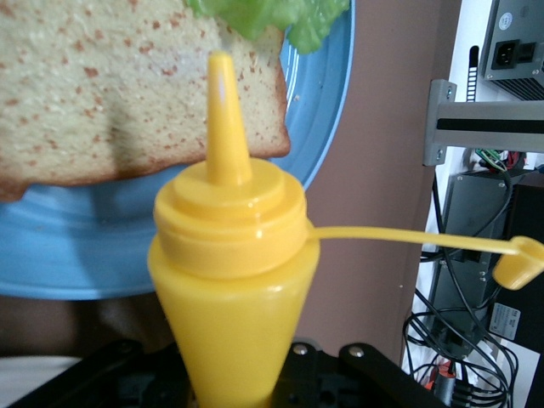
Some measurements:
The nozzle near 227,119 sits seven centimetres from the camera.
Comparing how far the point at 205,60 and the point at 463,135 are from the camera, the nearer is the point at 205,60.
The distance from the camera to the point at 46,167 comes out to nine centimetres.
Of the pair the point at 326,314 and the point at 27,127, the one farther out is the point at 326,314.
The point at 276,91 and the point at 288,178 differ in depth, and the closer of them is the point at 288,178.
